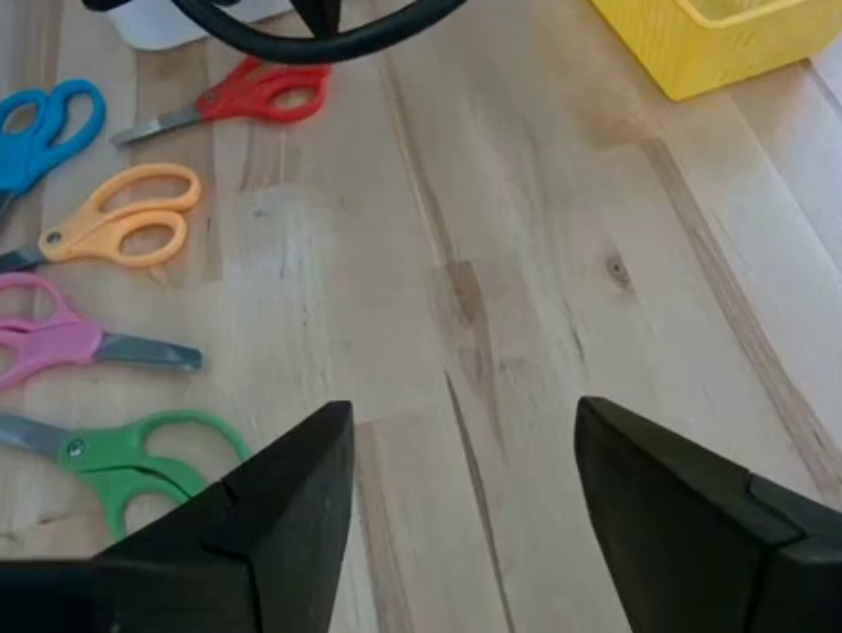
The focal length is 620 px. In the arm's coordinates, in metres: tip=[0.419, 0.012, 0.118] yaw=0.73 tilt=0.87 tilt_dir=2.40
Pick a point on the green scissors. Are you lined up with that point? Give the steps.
Green scissors: pixel (102, 454)
Where the gripper would land, going straight down: (488, 551)
Gap right in the image ~ -0.146 m
Gap up in the image ~ 0.034 m
Image right, in the arm's axes = (cos(yaw), sin(yaw)) = (cos(0.73), sin(0.73)) = (0.745, 0.667)
Image up, in the arm's axes = (-sin(yaw), cos(yaw)) = (-0.667, 0.745)
Move = gap right * image right + gap up * image up = -0.146 * (0.745, 0.667) + 0.034 * (-0.667, 0.745) = (-0.131, -0.072) m
Goal = tip + move = (0.419, 0.012) + (-0.131, -0.072) = (0.288, -0.060) m
Distance to move = sqrt((-0.131)**2 + (-0.072)**2) = 0.149 m
Lined up (within 0.02 m)? 0.149 >= 0.02, so no
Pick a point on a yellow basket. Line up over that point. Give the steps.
Yellow basket: pixel (710, 38)
Where the gripper would land, going straight down: (488, 551)
Gap right in the image ~ 0.108 m
Gap up in the image ~ 0.204 m
Image right, in the arm's axes = (cos(yaw), sin(yaw)) = (cos(0.73), sin(0.73)) = (0.745, 0.667)
Image up, in the arm's axes = (-sin(yaw), cos(yaw)) = (-0.667, 0.745)
Move = gap right * image right + gap up * image up = 0.108 * (0.745, 0.667) + 0.204 * (-0.667, 0.745) = (-0.056, 0.224) m
Goal = tip + move = (0.419, 0.012) + (-0.056, 0.224) = (0.363, 0.236) m
Distance to move = sqrt((-0.056)**2 + 0.224**2) = 0.231 m
Lined up before moving (within 0.02 m)? 0.231 >= 0.02, so no
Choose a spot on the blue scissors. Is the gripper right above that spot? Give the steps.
Blue scissors: pixel (31, 155)
Where the gripper would land, going straight down: (488, 551)
Gap right in the image ~ -0.221 m
Gap up in the image ~ 0.188 m
Image right, in the arm's axes = (cos(yaw), sin(yaw)) = (cos(0.73), sin(0.73)) = (0.745, 0.667)
Image up, in the arm's axes = (-sin(yaw), cos(yaw)) = (-0.667, 0.745)
Move = gap right * image right + gap up * image up = -0.221 * (0.745, 0.667) + 0.188 * (-0.667, 0.745) = (-0.290, -0.007) m
Goal = tip + move = (0.419, 0.012) + (-0.290, -0.007) = (0.129, 0.005) m
Distance to move = sqrt((-0.290)**2 + (-0.007)**2) = 0.290 m
Lined up (within 0.02 m)? 0.290 >= 0.02, so no
